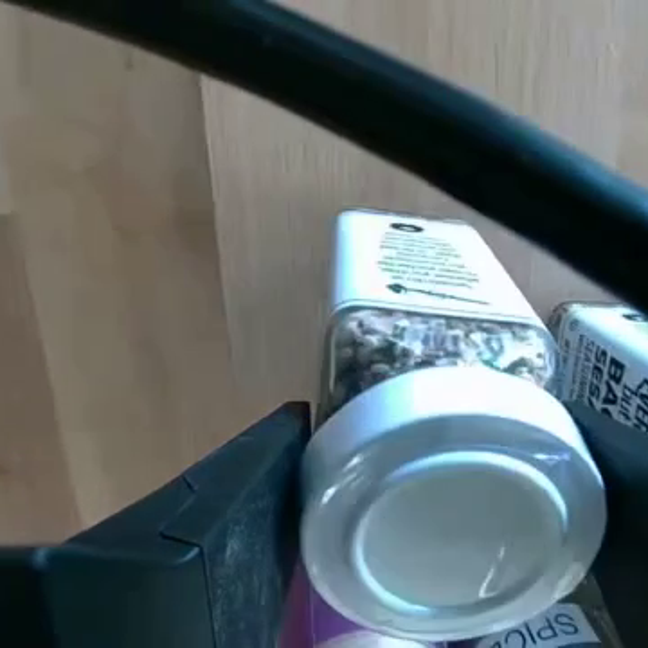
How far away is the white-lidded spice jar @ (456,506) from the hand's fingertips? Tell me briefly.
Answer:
2.8cm in a straight line.
